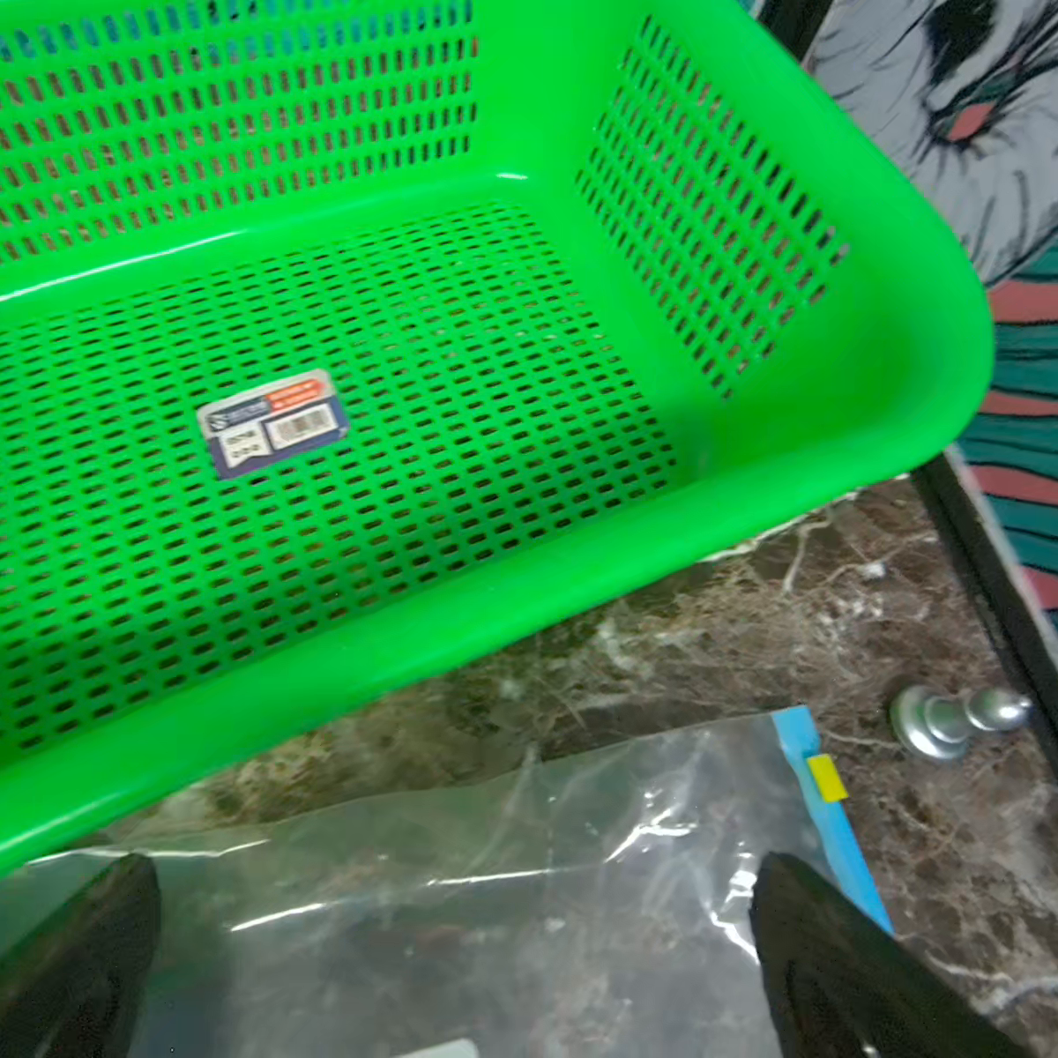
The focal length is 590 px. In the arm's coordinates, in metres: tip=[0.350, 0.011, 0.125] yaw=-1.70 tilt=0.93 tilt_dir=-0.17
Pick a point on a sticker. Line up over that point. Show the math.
Sticker: at (271, 424)
Spot straight below the gripper: (437, 874)
Error right in the picture ≈ -0.070 m
Error up in the picture ≈ 0.153 m
Picture right, in the arm's axes = (cos(yaw), sin(yaw)) = (cos(-1.70), sin(-1.70)) = (-0.129, -0.992)
Picture up, in the arm's axes = (-sin(yaw), cos(yaw)) = (0.992, -0.129)
Move = error right · picture right + error up · picture up = -0.070 · (-0.129, -0.992) + 0.153 · (0.992, -0.129) = (0.161, 0.050) m
Goal = tip + move = (0.350, 0.011) + (0.161, 0.050) = (0.511, 0.061) m
Length of the move = √(0.161² + 0.050²) = 0.169 m
Already lined up (within 0.02 m)? 0.169 ≥ 0.02, so no
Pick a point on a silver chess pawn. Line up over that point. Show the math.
Silver chess pawn: at (954, 723)
Spot straight below the gripper: (437, 874)
Error right in the picture ≈ 0.194 m
Error up in the picture ≈ 0.047 m
Picture right, in the arm's axes = (cos(yaw), sin(yaw)) = (cos(-1.70), sin(-1.70)) = (-0.129, -0.992)
Picture up, in the arm's axes = (-sin(yaw), cos(yaw)) = (0.992, -0.129)
Move = error right · picture right + error up · picture up = 0.194 · (-0.129, -0.992) + 0.047 · (0.992, -0.129) = (0.022, -0.199) m
Goal = tip + move = (0.350, 0.011) + (0.022, -0.199) = (0.372, -0.188) m
Length of the move = √(0.022² + (-0.199)²) = 0.200 m
Already lined up (within 0.02 m)? 0.200 ≥ 0.02, so no
